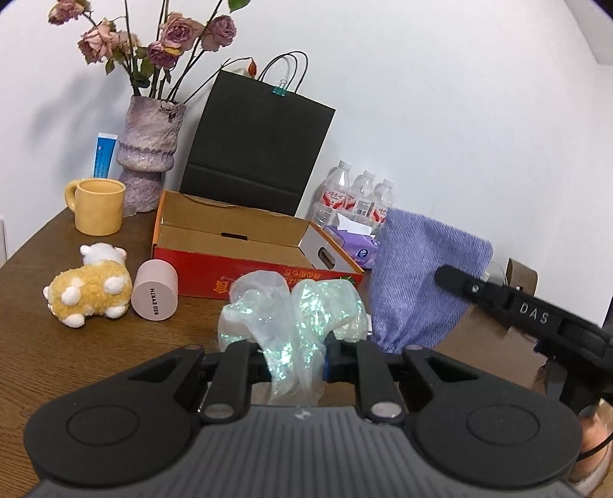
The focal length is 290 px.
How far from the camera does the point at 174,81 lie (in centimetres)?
51.1

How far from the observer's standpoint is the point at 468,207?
2.951ft

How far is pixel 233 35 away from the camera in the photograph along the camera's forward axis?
378 millimetres

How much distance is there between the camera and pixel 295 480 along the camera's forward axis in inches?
1.52

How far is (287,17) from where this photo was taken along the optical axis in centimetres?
49.8

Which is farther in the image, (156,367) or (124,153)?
(124,153)

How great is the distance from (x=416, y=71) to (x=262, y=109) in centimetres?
48.0

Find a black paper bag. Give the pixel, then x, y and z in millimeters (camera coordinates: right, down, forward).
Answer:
(255,142), at (-95, -226, 525)

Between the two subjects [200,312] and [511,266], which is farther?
[511,266]

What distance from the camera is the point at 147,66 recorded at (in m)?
0.387

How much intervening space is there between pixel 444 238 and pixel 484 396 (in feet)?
0.577

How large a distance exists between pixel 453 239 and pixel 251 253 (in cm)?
40.6

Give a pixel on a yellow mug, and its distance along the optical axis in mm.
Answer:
(100, 207), 371 mm

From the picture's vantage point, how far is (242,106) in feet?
1.598

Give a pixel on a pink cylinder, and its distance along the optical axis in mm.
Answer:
(155, 295), 280 mm

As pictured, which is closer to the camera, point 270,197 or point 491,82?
point 270,197

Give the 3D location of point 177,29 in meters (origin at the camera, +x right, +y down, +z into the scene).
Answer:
(-0.197, -0.354, 0.306)

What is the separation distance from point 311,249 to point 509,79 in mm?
992

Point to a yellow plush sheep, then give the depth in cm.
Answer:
(90,285), 23.2 cm

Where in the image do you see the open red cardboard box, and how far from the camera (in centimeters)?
[238,245], 55.4 centimeters

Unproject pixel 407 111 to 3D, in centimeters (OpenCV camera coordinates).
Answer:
(28.8, -40.7, 68.8)

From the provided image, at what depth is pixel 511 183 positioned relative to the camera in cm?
91.6
